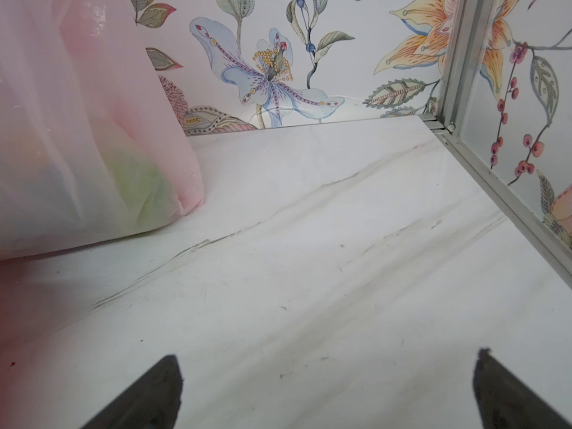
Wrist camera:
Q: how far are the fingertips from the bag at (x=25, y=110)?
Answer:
0.228 metres
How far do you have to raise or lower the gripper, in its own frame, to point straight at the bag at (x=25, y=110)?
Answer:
up by 0.052 metres
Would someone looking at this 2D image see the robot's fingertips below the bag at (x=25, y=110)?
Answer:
yes
